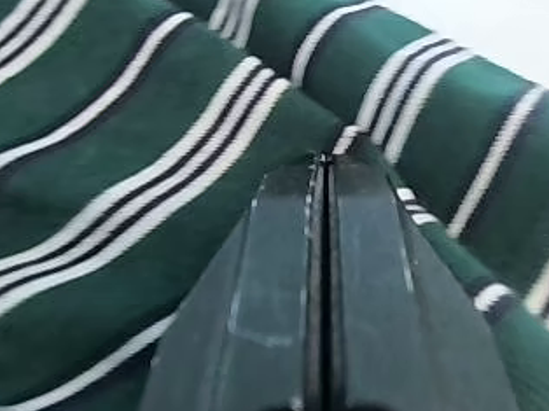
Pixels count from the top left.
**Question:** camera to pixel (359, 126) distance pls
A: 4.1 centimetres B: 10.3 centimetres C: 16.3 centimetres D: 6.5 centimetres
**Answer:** B

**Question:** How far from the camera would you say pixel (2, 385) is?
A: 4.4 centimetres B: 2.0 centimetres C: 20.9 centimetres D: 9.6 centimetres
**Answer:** D

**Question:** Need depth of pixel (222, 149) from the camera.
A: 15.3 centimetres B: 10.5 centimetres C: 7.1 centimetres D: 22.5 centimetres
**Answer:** B

